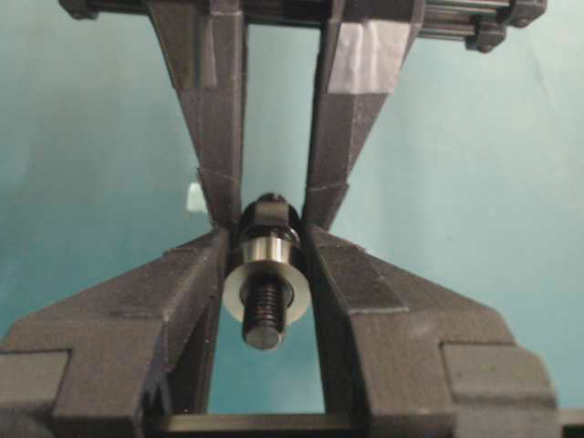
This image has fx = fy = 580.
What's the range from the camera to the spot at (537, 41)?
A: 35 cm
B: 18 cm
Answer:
A
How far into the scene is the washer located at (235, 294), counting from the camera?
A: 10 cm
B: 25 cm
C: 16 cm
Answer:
C
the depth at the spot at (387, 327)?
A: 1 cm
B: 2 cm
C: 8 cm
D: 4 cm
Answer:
C
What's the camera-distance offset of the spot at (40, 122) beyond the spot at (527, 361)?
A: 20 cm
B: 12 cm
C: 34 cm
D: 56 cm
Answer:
A
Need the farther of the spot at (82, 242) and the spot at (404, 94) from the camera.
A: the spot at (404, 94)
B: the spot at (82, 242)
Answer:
A
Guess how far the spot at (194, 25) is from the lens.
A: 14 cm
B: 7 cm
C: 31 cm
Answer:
A
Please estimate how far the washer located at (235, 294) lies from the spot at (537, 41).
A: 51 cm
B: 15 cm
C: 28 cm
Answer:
C
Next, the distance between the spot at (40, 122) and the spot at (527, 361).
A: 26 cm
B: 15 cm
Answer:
A
